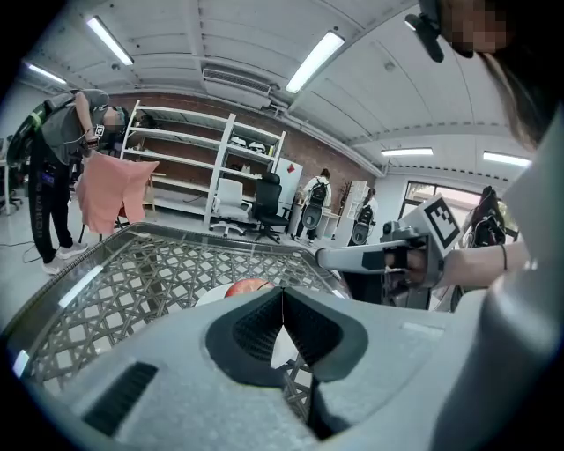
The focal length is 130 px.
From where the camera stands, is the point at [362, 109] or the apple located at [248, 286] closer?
the apple located at [248, 286]
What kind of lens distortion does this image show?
Wide-angle fisheye distortion
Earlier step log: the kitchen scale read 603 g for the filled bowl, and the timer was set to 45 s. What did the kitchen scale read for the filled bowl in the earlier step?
The scale read 603 g for the filled bowl.
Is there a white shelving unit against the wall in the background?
Yes
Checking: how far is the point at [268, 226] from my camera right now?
about 7.3 ft
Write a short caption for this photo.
Gripper's view over a patterned table in a workshop
